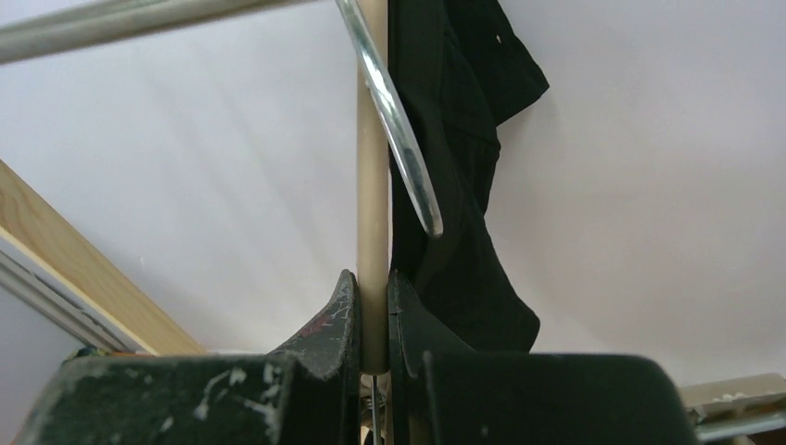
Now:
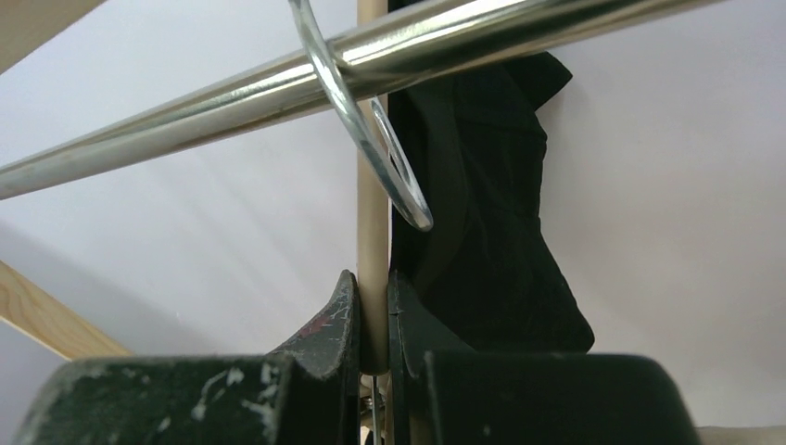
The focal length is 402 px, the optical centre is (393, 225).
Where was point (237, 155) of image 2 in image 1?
[255, 82]
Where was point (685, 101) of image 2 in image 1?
[732, 77]
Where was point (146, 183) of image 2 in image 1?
[136, 103]
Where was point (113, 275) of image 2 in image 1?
[71, 210]
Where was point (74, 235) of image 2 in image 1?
[28, 159]
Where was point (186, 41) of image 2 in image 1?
out of view
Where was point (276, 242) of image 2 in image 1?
[278, 185]
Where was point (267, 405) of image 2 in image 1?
on the gripper
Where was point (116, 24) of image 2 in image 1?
out of view
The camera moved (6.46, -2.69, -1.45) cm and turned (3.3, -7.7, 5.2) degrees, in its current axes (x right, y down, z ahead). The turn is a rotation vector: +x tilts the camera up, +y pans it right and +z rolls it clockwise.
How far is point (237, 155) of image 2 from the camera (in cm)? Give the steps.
Match in image 1: (255, 82)
Lens distortion: small
Corrected for the turn = (255, 82) rotated by (-3.3, 7.7, -5.2) degrees = (304, 122)
Shift in x = 304 - 237 = 67 px
Pixels from centre = 304 - 393 = -89 px
Depth = (focal length * move right - pixels from centre * move ahead) / shift = (402 * 6.46 - (-89) * (-1.45)) / 67 = (2596.92 - 129.05) / 67 = 2467.87 / 67 = 36.8 cm
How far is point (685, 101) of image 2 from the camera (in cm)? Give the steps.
Match in image 1: (732, 77)
Lens distortion: small
Corrected for the turn = (732, 77) rotated by (-3.3, 7.7, -5.2) degrees = (810, 49)
Shift in x = 810 - 685 = 125 px
Pixels from centre = 810 - 393 = 417 px
Depth = (focal length * move right - pixels from centre * move ahead) / shift = (402 * 6.46 - 417 * (-1.45)) / 125 = (2596.92 - (-604.65)) / 125 = 3201.57 / 125 = 25.6 cm
